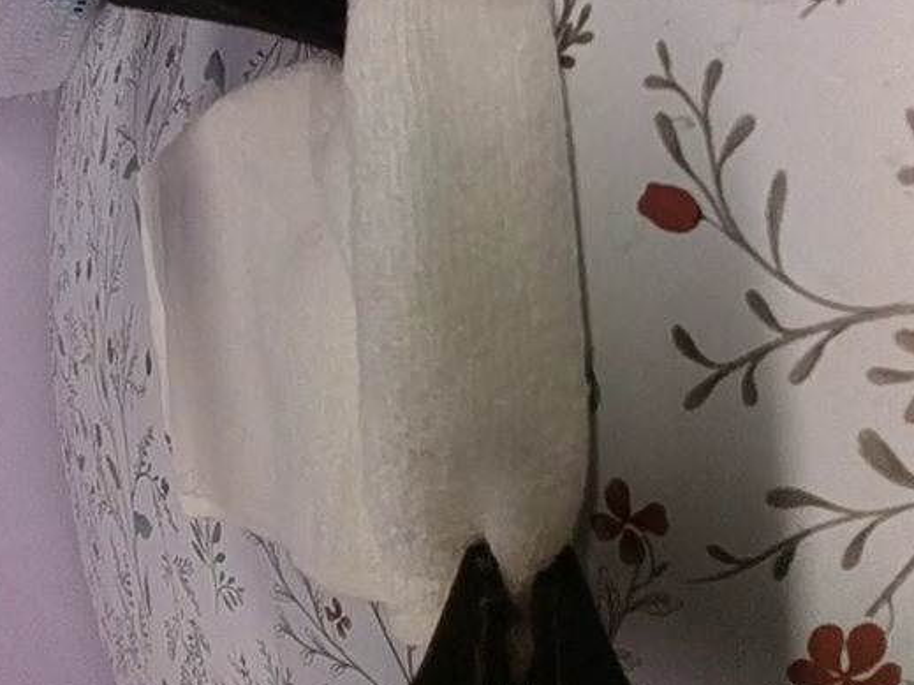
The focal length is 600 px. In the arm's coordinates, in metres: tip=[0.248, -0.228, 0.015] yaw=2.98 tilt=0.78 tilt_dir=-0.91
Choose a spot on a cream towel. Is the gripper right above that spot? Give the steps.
Cream towel: pixel (360, 245)
Where the gripper would land: (562, 544)
Offset right in the picture ≈ -0.008 m
Offset up in the picture ≈ 0.053 m
Picture right, in the arm's axes = (cos(yaw), sin(yaw)) = (cos(2.98), sin(2.98)) = (-0.987, 0.161)
Picture up, in the arm's axes = (-sin(yaw), cos(yaw)) = (-0.161, -0.987)
Move = offset right · picture right + offset up · picture up = -0.008 · (-0.987, 0.161) + 0.053 · (-0.161, -0.987) = (-0.001, -0.054) m
Target = tip + move = (0.248, -0.228) + (-0.001, -0.054) = (0.247, -0.282) m
Distance to move = √((-0.001)² + (-0.054)²) = 0.054 m
Lined up (within 0.02 m)? 0.054 ≥ 0.02, so no
